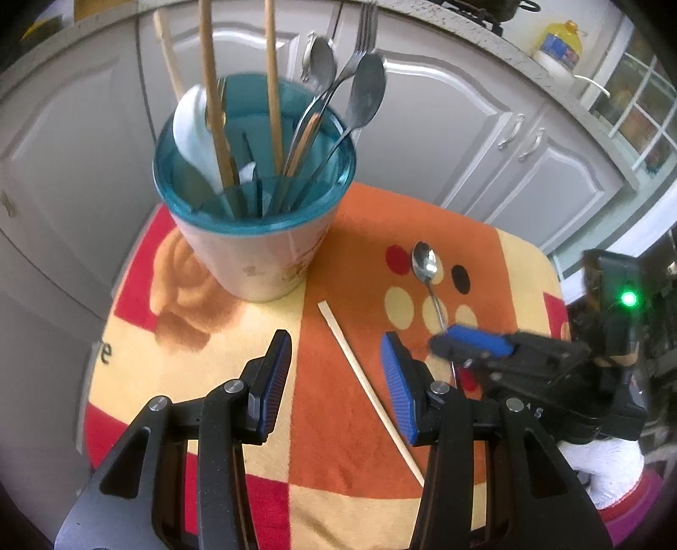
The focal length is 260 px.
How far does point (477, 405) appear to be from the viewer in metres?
0.071

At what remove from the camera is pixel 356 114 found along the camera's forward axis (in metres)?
0.132

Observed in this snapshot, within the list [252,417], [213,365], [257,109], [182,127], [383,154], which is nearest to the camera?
[252,417]

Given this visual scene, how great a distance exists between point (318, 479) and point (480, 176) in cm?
67.4

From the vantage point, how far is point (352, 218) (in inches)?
11.02

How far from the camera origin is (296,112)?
0.526 feet

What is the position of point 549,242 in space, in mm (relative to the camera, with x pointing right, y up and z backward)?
(750, 122, -679)

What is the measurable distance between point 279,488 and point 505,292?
0.325 meters

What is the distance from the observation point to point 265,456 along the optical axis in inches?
6.22

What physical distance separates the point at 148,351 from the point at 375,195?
294 mm

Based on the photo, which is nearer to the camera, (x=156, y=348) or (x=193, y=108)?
(x=193, y=108)

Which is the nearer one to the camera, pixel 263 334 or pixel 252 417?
pixel 252 417

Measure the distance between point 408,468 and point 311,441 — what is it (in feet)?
0.288

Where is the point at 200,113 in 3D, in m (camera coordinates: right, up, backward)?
(-0.077, 0.093, -0.113)

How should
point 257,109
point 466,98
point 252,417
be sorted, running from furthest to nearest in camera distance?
point 466,98
point 257,109
point 252,417

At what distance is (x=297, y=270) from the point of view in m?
0.183

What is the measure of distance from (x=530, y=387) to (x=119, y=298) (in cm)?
32.5

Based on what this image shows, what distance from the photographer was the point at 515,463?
4.3 cm

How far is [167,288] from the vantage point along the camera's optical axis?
0.660 ft

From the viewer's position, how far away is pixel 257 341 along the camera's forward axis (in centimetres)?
20.0

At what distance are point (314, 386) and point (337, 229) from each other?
155mm

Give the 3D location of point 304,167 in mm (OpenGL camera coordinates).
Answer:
(-22, 79, -176)
